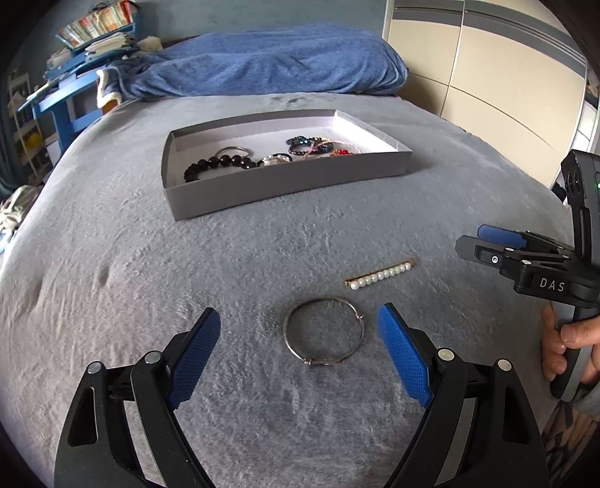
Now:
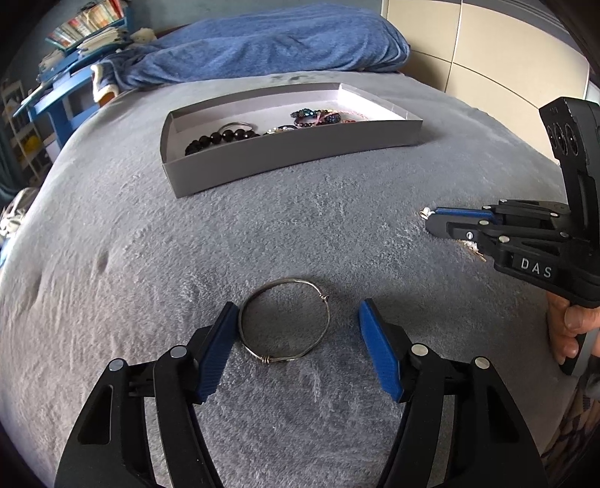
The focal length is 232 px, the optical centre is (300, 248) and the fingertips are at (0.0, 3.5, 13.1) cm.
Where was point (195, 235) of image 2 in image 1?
[192, 258]
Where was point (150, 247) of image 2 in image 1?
[150, 267]
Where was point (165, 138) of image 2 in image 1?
[166, 158]
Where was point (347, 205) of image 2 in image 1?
[332, 237]
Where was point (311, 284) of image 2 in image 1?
[295, 310]
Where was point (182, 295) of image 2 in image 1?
[178, 313]
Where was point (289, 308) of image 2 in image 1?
[276, 330]
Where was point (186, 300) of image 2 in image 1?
[181, 317]
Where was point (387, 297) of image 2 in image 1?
[366, 323]
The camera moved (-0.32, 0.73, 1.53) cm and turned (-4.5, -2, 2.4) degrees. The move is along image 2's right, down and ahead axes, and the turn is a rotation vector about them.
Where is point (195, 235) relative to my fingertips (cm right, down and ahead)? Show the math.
Match in image 1: (192, 258)
Lens distortion: small
Without the rotation = (192, 258) rotated by (4.5, 2, -2.4) degrees = (202, 244)
Shift in y = 244 - 235 = 9 px, too small to triangulate
Estimated depth ~ 15.0 cm
Right of the camera ~ -7.3 cm
Down from the camera ~ -0.9 cm
From the fingertips = (right, down, depth) - fingertips = (-7.3, -0.9, 15.0) - (0.0, 3.5, 13.1) = (-7.3, -4.4, 1.9) cm
Between the fingers? no
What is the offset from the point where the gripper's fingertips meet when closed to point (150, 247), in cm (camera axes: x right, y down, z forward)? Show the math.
Match in image 1: (150, 267)
Lens distortion: too large to triangulate
Estimated depth ~ 14.3 cm
Right of the camera ~ -10.8 cm
Down from the camera ~ 0.0 cm
From the fingertips = (right, down, depth) - fingertips = (-10.8, 0.0, 14.3) - (0.0, 3.5, 13.1) = (-10.8, -3.5, 1.2) cm
Between the fingers? no
